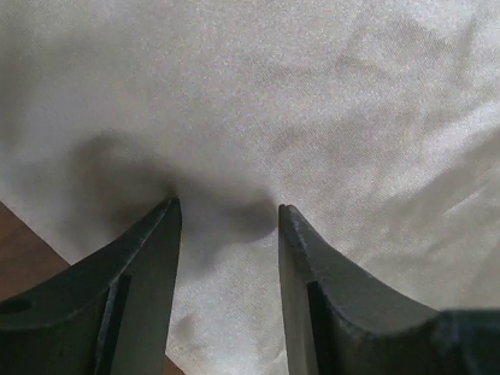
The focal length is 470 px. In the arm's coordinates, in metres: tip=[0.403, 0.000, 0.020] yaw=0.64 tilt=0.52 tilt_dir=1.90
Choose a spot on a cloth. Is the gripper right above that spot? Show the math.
Cloth: at (370, 35)
Going straight down, the gripper lands at: (225, 202)
Error right in the picture ≈ 0.045 m
Error up in the picture ≈ 0.054 m
Picture right, in the arm's axes = (cos(yaw), sin(yaw)) = (cos(0.64), sin(0.64)) = (0.802, 0.597)
Picture up, in the arm's axes = (-sin(yaw), cos(yaw)) = (-0.597, 0.802)
Move = error right * picture right + error up * picture up = 0.045 * (0.802, 0.597) + 0.054 * (-0.597, 0.802) = (0.004, 0.070) m
Target = tip + move = (0.403, 0.000) + (0.004, 0.070) = (0.407, 0.070) m
Distance to move = sqrt(0.004^2 + 0.070^2) = 0.070 m
Lined up (within 0.02 m)? 0.070 >= 0.02, so no
